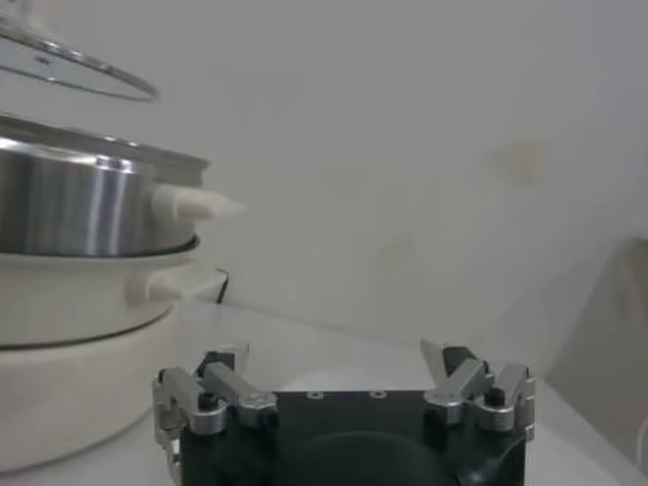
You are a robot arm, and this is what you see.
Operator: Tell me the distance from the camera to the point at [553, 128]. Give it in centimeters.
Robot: 67.0 centimetres
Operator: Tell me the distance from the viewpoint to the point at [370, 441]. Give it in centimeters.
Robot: 13.6 centimetres
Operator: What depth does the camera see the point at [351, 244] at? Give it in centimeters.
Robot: 69.8 centimetres
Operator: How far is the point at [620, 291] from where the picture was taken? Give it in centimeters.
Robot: 70.1 centimetres
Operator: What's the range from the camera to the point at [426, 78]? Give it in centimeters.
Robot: 66.6 centimetres
